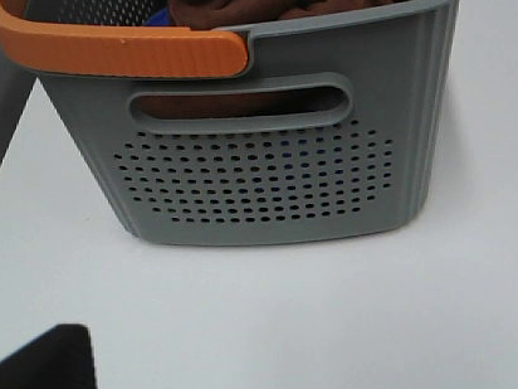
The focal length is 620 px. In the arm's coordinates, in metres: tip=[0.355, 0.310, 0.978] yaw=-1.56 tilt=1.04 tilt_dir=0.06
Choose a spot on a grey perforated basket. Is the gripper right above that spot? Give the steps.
Grey perforated basket: pixel (284, 168)
Where the gripper would land: below the image
Gap right in the image ≈ -0.031 m
Gap up in the image ≈ 0.202 m
Image right, in the arm's axes = (cos(yaw), sin(yaw)) = (cos(-1.56), sin(-1.56)) = (0.011, -1.000)
Image up, in the arm's axes = (-sin(yaw), cos(yaw)) = (1.000, 0.011)
Move = gap right · image right + gap up · image up = -0.031 · (0.011, -1.000) + 0.202 · (1.000, 0.011) = (0.202, 0.033) m
Target = tip + move = (0.355, 0.310) + (0.202, 0.033) = (0.557, 0.343) m
Length of the move = √(0.202² + 0.033²) = 0.205 m
Lined up (within 0.02 m)? 0.205 ≥ 0.02, so no
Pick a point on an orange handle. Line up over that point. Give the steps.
Orange handle: pixel (110, 48)
Where the gripper would land: below the image
Gap right in the image ≈ -0.106 m
Gap up in the image ≈ 0.197 m
Image right, in the arm's axes = (cos(yaw), sin(yaw)) = (cos(-1.56), sin(-1.56)) = (0.011, -1.000)
Image up, in the arm's axes = (-sin(yaw), cos(yaw)) = (1.000, 0.011)
Move = gap right · image right + gap up · image up = -0.106 · (0.011, -1.000) + 0.197 · (1.000, 0.011) = (0.196, 0.108) m
Target = tip + move = (0.355, 0.310) + (0.196, 0.108) = (0.551, 0.418) m
Length of the move = √(0.196² + 0.108²) = 0.224 m
Lined up before moving (within 0.02 m)? 0.224 ≥ 0.02, so no
